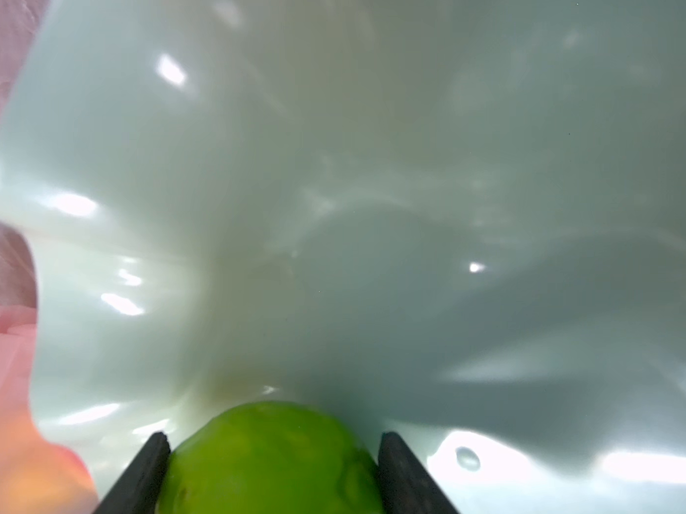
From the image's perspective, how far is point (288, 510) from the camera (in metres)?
0.062

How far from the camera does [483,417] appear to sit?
0.292ft

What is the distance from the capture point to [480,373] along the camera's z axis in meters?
0.087

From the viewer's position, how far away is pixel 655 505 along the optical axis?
0.267ft

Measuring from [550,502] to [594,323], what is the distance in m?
0.045

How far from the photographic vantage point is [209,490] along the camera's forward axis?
0.062 metres

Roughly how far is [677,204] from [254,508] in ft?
0.298

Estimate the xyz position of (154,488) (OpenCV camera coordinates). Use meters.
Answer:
(-0.042, 0.048, 0.066)

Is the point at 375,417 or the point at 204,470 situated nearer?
the point at 204,470

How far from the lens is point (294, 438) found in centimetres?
7.2

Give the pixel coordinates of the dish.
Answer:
[385, 205]

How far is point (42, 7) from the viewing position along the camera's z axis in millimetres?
134

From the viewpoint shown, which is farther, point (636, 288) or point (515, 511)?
point (515, 511)

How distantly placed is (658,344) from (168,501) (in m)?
0.101

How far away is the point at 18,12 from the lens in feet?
0.480

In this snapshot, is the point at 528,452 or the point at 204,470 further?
the point at 528,452

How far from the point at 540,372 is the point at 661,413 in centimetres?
1.9

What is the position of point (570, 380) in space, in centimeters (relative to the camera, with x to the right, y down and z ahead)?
(4.7, 2.5, 8.0)
